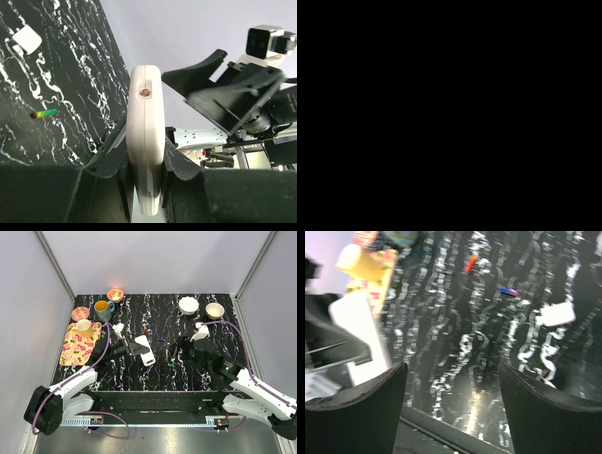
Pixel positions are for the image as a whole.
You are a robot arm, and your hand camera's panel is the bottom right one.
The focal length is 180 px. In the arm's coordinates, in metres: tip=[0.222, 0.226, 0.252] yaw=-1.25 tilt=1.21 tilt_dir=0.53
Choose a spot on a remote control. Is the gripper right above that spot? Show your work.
Remote control: at (366, 329)
Where the gripper would land: (515, 384)
Offset right in the image ≈ -0.110 m
Offset up in the image ≈ 0.052 m
Image right, in the arm's axes = (cos(yaw), sin(yaw)) = (cos(-1.25), sin(-1.25)) = (0.315, -0.949)
Image up, in the arm's axes = (-sin(yaw), cos(yaw)) = (0.949, 0.315)
Move = offset right * image right + offset up * image up = -0.110 * (0.315, -0.949) + 0.052 * (0.949, 0.315) = (0.015, 0.121) m
Goal = tip + move = (0.222, 0.226) + (0.015, 0.121) = (0.237, 0.347) m
Length of the move = sqrt(0.015^2 + 0.121^2) = 0.122 m
Lined up (within 0.02 m)? 0.122 >= 0.02, so no
